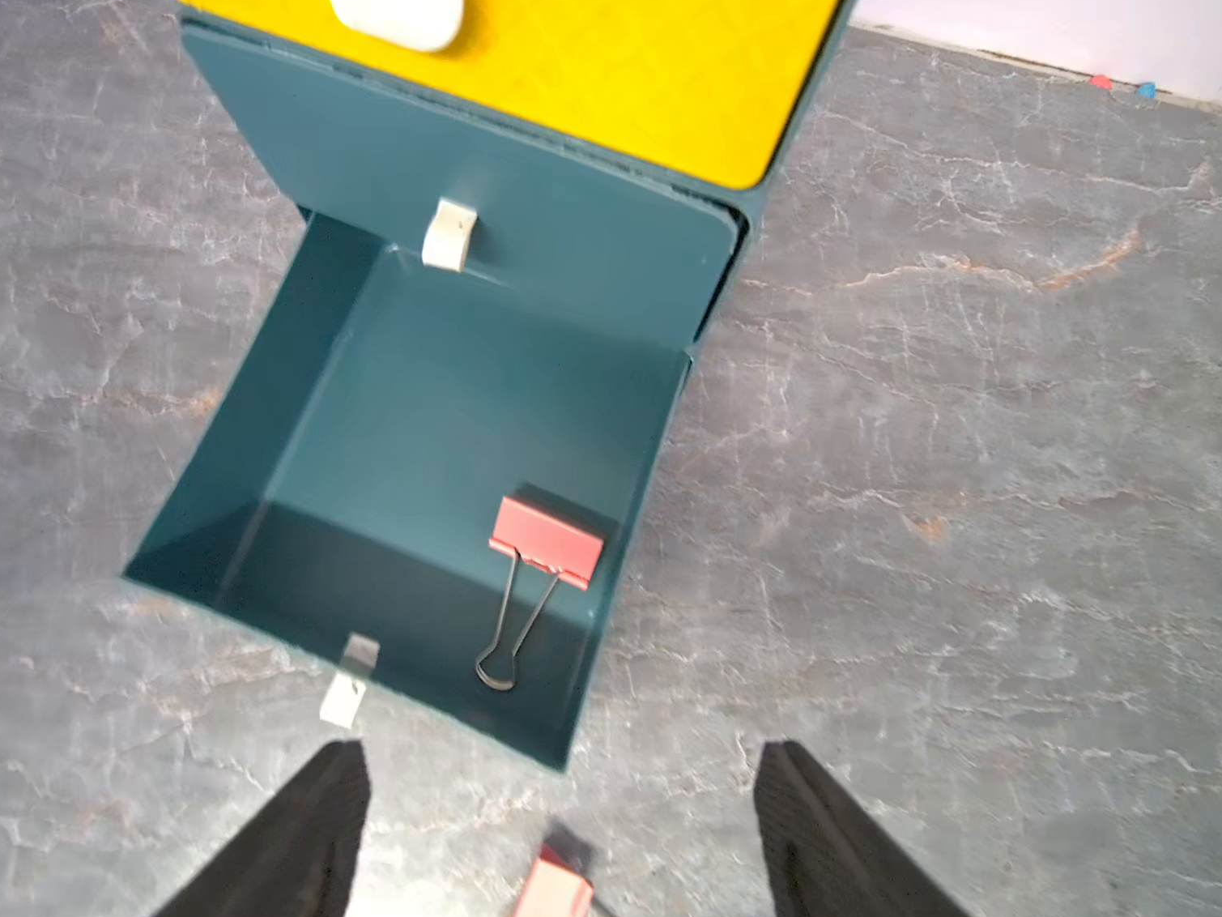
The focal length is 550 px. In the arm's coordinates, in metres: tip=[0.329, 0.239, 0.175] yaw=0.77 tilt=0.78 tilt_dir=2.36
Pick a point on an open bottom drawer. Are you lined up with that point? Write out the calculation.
Open bottom drawer: at (449, 398)
Going straight down, the gripper lands at: (563, 705)
Gap right in the picture ≈ -0.062 m
Gap up in the picture ≈ 0.143 m
Picture right, in the arm's axes = (cos(yaw), sin(yaw)) = (cos(0.77), sin(0.77)) = (0.718, 0.696)
Picture up, in the arm's axes = (-sin(yaw), cos(yaw)) = (-0.696, 0.718)
Move = gap right × picture right + gap up × picture up = -0.062 × (0.718, 0.696) + 0.143 × (-0.696, 0.718) = (-0.144, 0.060) m
New position = tip + move = (0.329, 0.239) + (-0.144, 0.060) = (0.185, 0.299) m
Length of the move = √((-0.144)² + 0.060²) = 0.156 m
Lined up (within 0.02 m)? 0.156 ≥ 0.02, so no
